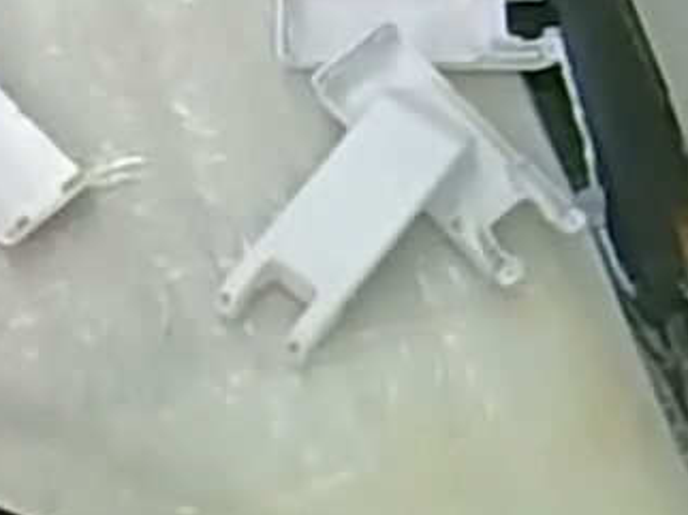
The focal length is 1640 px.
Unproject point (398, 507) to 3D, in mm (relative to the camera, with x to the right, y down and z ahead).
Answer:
(18, 82, 547)

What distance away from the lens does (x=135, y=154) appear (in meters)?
0.596

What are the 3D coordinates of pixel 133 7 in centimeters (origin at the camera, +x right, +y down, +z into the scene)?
(-8.0, -9.4, 61.5)

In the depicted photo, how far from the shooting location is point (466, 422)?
56.0cm

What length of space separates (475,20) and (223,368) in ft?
0.537

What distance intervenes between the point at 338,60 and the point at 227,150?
52 millimetres

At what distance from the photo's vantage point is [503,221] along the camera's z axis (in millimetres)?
579

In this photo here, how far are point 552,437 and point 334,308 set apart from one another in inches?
3.35

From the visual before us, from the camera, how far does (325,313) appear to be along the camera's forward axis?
1.854 feet

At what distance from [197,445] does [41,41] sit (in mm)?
164

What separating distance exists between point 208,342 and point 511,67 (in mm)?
154

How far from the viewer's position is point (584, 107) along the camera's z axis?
61.9cm

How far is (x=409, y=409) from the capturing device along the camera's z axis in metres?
0.558

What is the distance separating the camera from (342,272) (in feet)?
1.872

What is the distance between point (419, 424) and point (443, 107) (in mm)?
117

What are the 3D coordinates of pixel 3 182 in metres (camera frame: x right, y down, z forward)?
(-0.122, -0.027, 0.583)

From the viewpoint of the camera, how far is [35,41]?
0.604 m

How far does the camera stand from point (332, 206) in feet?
1.897
